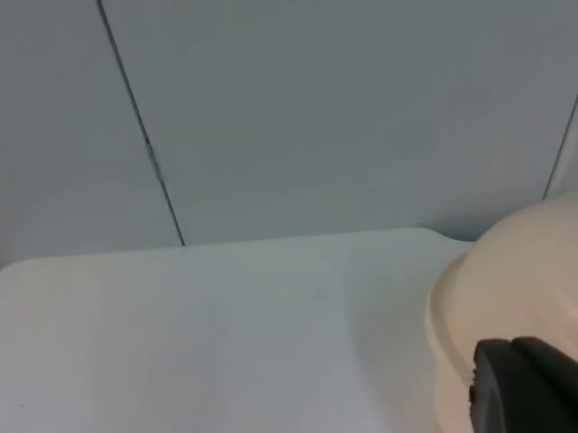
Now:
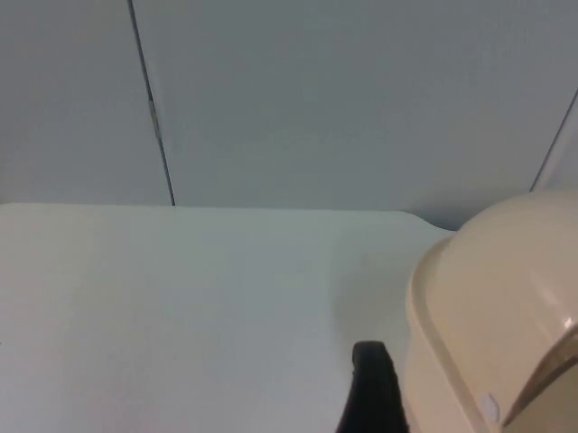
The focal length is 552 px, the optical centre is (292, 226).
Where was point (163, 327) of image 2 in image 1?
[181, 373]
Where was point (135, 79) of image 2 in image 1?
[130, 126]
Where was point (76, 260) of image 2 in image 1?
[89, 311]
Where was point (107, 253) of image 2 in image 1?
[120, 301]
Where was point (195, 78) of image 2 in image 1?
[190, 118]
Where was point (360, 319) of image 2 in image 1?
[382, 345]
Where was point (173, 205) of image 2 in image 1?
[182, 245]
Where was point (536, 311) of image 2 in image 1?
[563, 332]
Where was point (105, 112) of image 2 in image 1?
[104, 160]
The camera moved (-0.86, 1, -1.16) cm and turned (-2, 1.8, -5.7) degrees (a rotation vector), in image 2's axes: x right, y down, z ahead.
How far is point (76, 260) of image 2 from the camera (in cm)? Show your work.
In image 1: (89, 311)
Lens distortion: small
Corrected for the turn = (89, 311) rotated by (2, -1.8, 5.7) degrees = (63, 271)
Disparity in x = 63 − 76 = -13 px
Pixels from centre = 63 − 292 = -229 px
Depth = (focal length × move right − pixels from centre × move ahead) ÷ disparity = (552 × (-0.86) − (-229) × (-1.16)) ÷ (-13) = (-474.72 − 265.64) ÷ (-13) = -740.36 ÷ (-13) = 57.0 cm
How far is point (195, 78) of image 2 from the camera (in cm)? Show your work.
In image 1: (190, 118)
Lens distortion: small
Corrected for the turn = (190, 118) rotated by (2, -1.8, 5.7) degrees = (183, 87)
Disparity in x = 183 − 195 = -12 px
Pixels from centre = 183 − 292 = -109 px
Depth = (focal length × move right − pixels from centre × move ahead) ÷ disparity = (552 × (-0.86) − (-109) × (-1.16)) ÷ (-12) = (-474.72 − 126.44) ÷ (-12) = -601.16 ÷ (-12) = 50.1 cm
